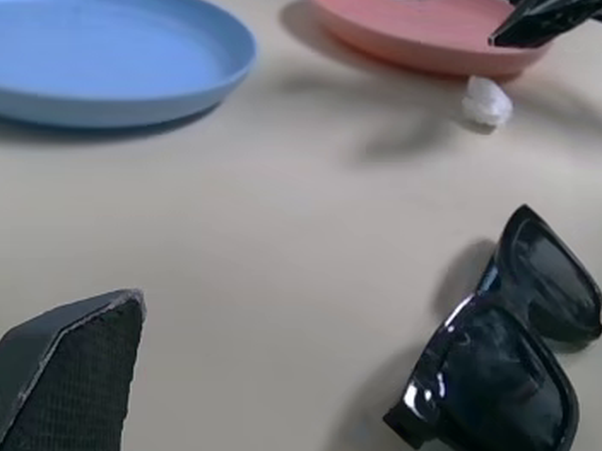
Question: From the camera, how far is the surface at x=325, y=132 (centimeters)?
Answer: 35.4

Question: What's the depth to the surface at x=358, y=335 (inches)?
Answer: 8.8

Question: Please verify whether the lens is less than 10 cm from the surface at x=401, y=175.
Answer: Nope.

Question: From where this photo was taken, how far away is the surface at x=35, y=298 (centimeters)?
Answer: 21.4

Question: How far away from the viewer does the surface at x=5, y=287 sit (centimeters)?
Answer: 21.5

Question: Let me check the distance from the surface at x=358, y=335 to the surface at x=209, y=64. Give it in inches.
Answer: 8.4

